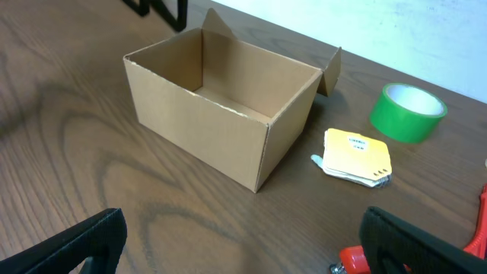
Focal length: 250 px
Prompt: Pick whichever of the tape roll and the yellow notepad is closer to the fingertips.
Response: the yellow notepad

Prompt: Find: distance between gripper tips and the box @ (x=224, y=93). Roughly is fine. Spell it out.
Response: thirty-three centimetres

